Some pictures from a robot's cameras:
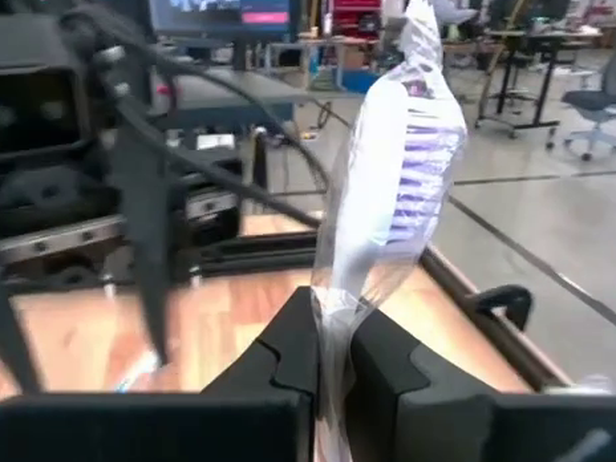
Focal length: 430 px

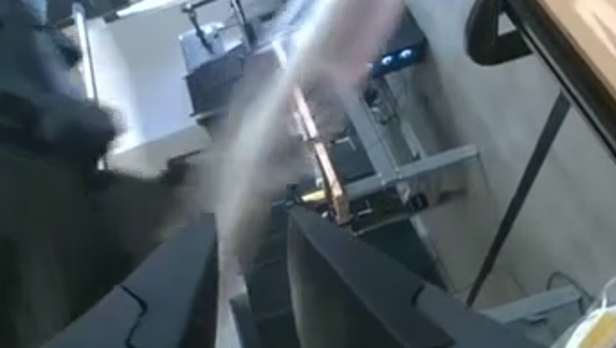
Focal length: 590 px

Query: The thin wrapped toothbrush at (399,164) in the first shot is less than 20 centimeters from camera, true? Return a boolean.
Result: True
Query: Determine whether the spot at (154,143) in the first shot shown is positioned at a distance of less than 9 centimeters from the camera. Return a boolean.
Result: False
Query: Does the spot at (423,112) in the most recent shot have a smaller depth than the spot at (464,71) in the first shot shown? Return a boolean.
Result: True
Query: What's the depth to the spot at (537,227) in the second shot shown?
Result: 311.0 centimeters
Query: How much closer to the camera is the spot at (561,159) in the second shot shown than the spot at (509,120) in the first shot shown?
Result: 228.6 centimeters
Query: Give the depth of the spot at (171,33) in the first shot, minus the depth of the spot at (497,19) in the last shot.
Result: 54.2 centimeters
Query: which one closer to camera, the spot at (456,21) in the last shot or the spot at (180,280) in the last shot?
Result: The spot at (180,280) in the last shot
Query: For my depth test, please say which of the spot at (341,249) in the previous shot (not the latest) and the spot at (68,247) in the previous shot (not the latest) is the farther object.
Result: The spot at (68,247) in the previous shot (not the latest)
